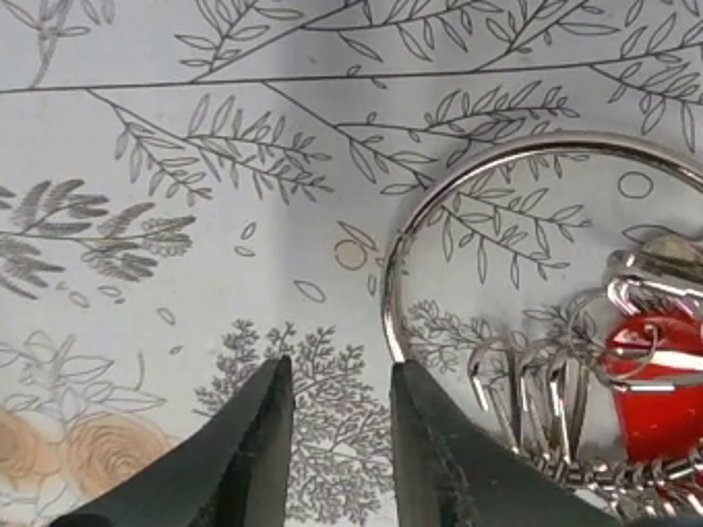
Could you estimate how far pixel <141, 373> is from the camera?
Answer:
I'd estimate 0.213 m.
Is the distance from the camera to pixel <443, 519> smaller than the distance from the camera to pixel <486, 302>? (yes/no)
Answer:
yes
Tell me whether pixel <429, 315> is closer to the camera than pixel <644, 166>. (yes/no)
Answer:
no
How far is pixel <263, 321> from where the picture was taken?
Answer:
The depth is 0.196 m.
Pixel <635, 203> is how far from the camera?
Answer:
0.162 m, roughly.
